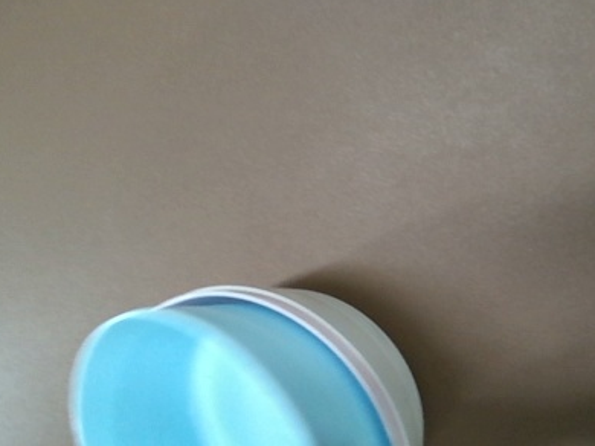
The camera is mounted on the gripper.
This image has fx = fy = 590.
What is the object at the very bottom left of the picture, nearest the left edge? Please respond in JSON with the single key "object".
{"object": "light blue cup-like container"}
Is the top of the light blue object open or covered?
Open
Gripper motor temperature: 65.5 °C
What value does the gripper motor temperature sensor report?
65.5 °C
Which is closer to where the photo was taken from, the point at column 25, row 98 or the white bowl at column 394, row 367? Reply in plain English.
The white bowl at column 394, row 367 is in front.
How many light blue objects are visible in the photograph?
One
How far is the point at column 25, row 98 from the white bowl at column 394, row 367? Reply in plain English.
About 21.7cm.
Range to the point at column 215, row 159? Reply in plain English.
Its depth is about 24.6cm.
